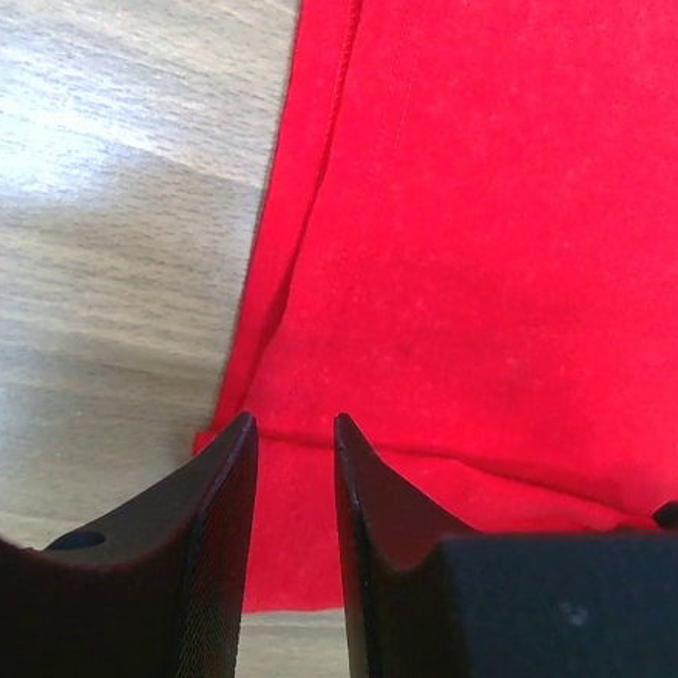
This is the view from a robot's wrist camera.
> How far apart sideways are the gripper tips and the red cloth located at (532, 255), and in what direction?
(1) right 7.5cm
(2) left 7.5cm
1
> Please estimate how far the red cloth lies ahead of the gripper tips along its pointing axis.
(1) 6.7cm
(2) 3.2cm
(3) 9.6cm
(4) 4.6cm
1
